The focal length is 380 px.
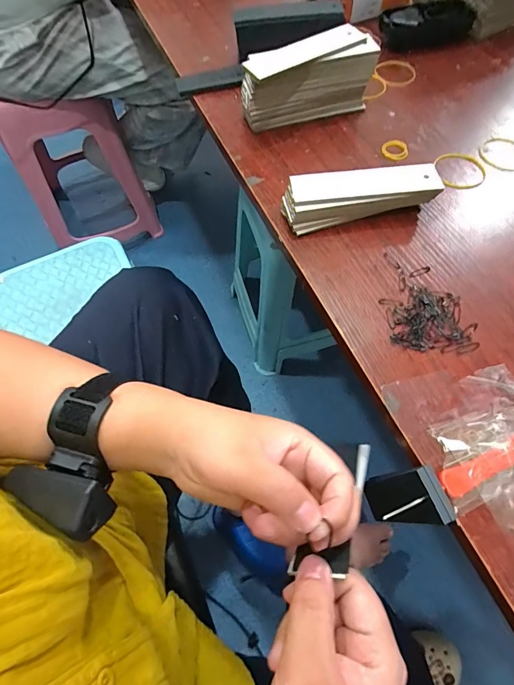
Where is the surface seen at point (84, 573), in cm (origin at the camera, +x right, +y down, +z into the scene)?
(-10.4, 13.9, 23.0)

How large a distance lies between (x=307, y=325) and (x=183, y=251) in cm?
61.2

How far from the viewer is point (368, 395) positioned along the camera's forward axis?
1.016 m

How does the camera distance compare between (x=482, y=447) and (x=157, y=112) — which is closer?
(x=482, y=447)

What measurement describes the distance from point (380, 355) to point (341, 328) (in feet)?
0.110

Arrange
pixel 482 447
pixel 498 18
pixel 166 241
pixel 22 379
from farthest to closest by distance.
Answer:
pixel 166 241
pixel 498 18
pixel 22 379
pixel 482 447

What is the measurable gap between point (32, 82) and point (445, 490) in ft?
3.452

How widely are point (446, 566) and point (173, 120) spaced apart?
48.43 inches

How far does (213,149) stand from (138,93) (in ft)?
1.597

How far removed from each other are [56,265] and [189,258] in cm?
63.5

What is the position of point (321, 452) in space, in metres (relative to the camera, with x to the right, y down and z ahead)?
(0.037, 0.063, 0.220)

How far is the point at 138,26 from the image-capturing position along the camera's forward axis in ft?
2.617

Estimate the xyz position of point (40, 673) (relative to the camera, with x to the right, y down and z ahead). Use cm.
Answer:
(-10.5, 16.1, 18.6)

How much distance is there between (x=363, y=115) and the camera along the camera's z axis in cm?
41.7

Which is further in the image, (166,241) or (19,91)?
(166,241)

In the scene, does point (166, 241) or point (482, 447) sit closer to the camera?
point (482, 447)

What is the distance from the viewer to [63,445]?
0.831 ft

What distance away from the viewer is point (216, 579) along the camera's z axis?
0.858 metres

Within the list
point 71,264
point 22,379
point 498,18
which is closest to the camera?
point 22,379

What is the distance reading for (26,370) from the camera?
27.8 cm

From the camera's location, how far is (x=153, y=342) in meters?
0.397

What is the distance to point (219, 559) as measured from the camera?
87.5 centimetres

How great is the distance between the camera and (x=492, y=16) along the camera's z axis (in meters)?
0.468
